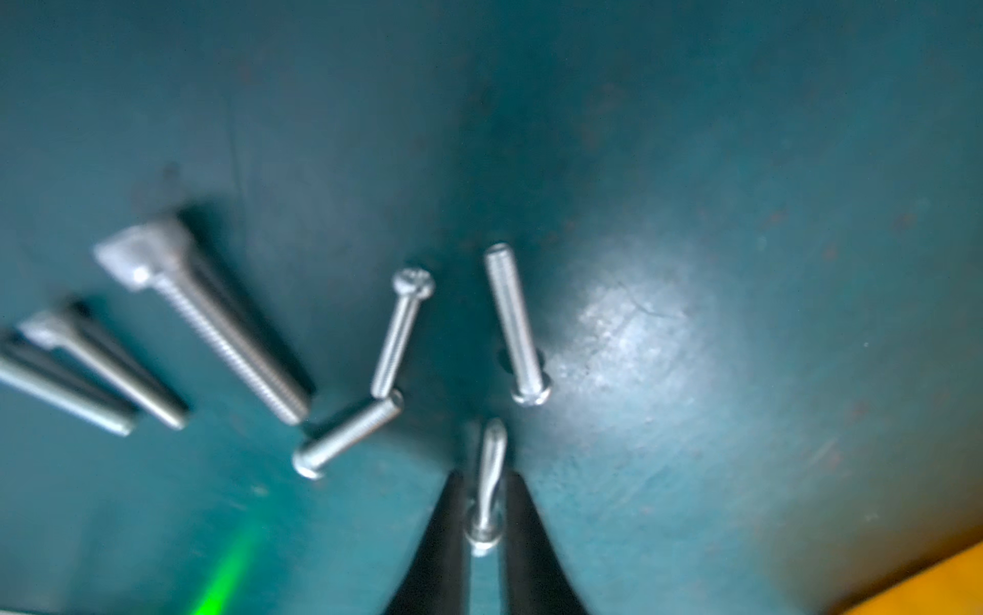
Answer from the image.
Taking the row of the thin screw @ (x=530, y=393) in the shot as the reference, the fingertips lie below it.
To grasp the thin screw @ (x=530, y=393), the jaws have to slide right.
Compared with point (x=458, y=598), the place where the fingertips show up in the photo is higher.
